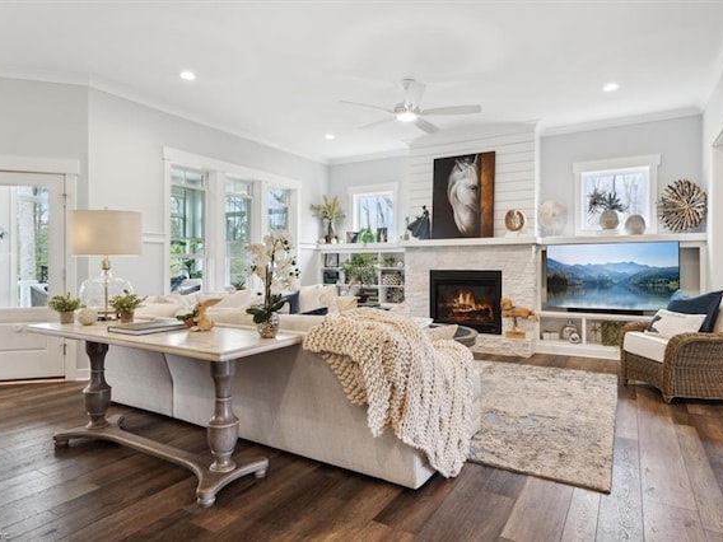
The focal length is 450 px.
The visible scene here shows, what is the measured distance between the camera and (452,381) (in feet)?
7.88

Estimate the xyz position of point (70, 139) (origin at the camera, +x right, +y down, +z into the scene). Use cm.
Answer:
(-283, -128, 447)

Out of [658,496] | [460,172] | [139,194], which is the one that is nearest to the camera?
[658,496]

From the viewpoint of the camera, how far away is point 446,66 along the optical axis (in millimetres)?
4075

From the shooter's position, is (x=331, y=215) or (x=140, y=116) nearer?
(x=140, y=116)

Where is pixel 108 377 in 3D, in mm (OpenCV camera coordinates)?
(-2046, 862, 3709)

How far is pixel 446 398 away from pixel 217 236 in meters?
4.31

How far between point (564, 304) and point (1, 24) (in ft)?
20.0

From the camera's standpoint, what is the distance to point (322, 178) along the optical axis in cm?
776

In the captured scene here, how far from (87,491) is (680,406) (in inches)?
160

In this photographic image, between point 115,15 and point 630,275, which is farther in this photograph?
point 630,275

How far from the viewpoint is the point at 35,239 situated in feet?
14.8

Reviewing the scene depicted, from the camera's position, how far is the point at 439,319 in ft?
20.2

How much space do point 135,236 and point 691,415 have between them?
4.17m

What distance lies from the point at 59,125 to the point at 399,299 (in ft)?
15.3

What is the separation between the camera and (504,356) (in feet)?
17.9

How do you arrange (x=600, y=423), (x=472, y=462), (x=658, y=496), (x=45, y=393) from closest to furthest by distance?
(x=658, y=496)
(x=472, y=462)
(x=600, y=423)
(x=45, y=393)

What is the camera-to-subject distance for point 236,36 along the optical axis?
11.8 ft

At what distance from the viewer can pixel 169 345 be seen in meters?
2.15

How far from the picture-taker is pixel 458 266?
5.97m

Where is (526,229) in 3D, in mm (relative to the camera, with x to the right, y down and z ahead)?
(2090, -524, 5655)

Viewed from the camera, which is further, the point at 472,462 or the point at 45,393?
the point at 45,393

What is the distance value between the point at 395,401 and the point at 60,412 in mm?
2843
